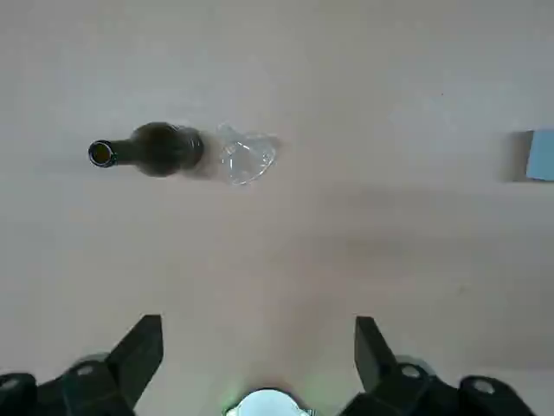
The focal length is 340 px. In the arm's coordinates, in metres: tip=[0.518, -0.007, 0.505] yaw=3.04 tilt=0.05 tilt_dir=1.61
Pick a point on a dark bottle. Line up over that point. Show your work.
Dark bottle: at (162, 149)
Going straight down, the gripper lands at: (276, 194)
Gap right in the image: about -0.161 m
Gap up in the image: about 0.085 m
Image right, in the arm's axes = (cos(yaw), sin(yaw)) = (cos(3.04), sin(3.04)) = (-0.995, 0.101)
Image up, in the arm's axes = (-sin(yaw), cos(yaw)) = (-0.101, -0.995)
Move = gap right * image right + gap up * image up = -0.161 * (-0.995, 0.101) + 0.085 * (-0.101, -0.995) = (0.152, -0.101) m
Goal = tip + move = (0.518, -0.007) + (0.152, -0.101) = (0.670, -0.108) m
Length of the move = sqrt(0.152^2 + (-0.101)^2) = 0.182 m
Lined up already (within 0.02 m)? 0.182 >= 0.02, so no
